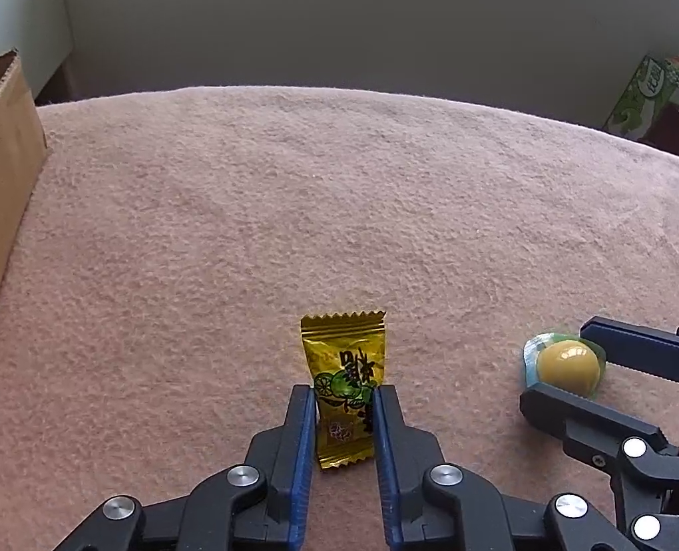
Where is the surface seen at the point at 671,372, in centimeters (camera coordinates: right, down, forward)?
(12.9, 3.6, 11.8)

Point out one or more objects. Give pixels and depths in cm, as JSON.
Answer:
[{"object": "tabletop", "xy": [351, 223], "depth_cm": 17.4}, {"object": "yellow candy", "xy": [344, 374], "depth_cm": 11.8}]

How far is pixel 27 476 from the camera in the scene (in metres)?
0.094

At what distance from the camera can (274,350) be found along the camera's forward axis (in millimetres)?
137

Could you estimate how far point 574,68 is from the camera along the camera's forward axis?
0.659 meters

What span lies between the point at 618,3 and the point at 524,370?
0.825 metres

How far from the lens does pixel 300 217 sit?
0.171 meters

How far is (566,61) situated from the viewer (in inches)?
25.53

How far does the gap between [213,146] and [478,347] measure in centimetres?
15.3

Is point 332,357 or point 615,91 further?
point 615,91

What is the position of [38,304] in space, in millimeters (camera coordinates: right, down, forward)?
(-119, 10, 130)

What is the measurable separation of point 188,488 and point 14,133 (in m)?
0.164

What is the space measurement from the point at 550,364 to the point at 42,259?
0.208 m

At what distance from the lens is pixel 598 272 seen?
0.602 feet

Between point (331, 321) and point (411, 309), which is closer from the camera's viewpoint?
point (331, 321)

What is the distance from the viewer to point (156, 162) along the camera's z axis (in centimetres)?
17.9

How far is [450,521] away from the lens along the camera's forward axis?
6.7cm

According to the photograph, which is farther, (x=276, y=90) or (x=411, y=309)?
(x=276, y=90)
